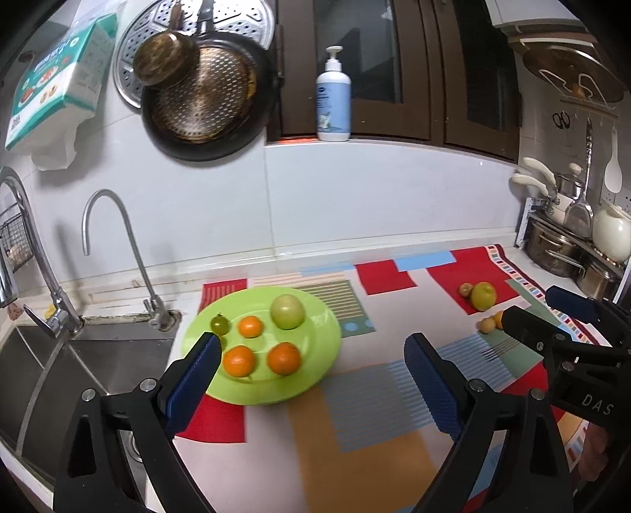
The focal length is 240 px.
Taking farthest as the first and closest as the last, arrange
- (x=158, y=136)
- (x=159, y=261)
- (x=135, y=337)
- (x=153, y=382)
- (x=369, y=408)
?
(x=159, y=261) > (x=135, y=337) > (x=158, y=136) > (x=369, y=408) > (x=153, y=382)

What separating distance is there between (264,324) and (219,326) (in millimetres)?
68

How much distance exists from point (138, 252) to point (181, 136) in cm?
19.0

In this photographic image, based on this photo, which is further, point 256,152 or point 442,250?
point 442,250

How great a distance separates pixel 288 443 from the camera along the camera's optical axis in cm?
20.0

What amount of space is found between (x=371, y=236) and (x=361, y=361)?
0.27 meters

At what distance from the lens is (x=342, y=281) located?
447mm

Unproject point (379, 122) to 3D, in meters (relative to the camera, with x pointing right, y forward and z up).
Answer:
(0.140, 0.432, 0.308)

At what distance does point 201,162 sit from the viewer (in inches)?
13.74

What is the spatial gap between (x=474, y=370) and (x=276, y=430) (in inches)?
10.34

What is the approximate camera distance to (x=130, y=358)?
0.31 meters

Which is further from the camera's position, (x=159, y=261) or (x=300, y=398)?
(x=159, y=261)

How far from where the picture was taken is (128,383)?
266 millimetres

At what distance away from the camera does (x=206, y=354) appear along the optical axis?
0.305 ft

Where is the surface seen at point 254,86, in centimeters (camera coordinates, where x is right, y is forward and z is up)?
(-8.3, 27.0, 26.2)

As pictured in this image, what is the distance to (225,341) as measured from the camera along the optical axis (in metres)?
0.33

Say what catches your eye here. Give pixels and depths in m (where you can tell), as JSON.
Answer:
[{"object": "steel sink", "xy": [51, 363]}, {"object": "soap bottle", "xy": [333, 97], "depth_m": 0.339}, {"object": "black frying pan", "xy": [205, 103], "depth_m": 0.266}]

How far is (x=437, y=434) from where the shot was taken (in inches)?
7.50
